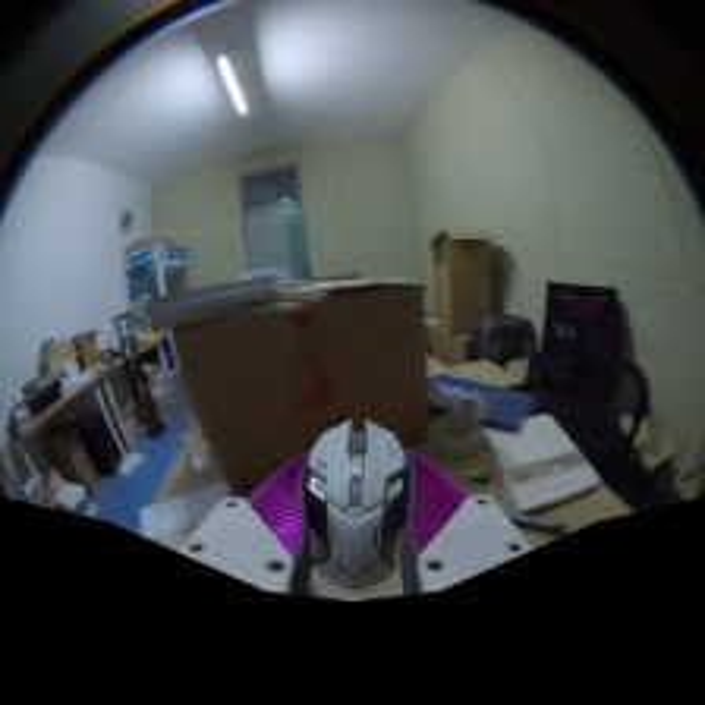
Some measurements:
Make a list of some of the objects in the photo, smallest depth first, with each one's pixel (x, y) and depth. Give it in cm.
- black pen: [524, 520], 26.9 cm
- white paper: [177, 514], 35.2 cm
- white book: [539, 467], 35.2 cm
- large brown cardboard box: [265, 382], 40.0 cm
- black bag: [501, 338], 160.8 cm
- large brown cardboard box: [461, 262], 191.6 cm
- large brown cardboard box: [451, 350], 207.9 cm

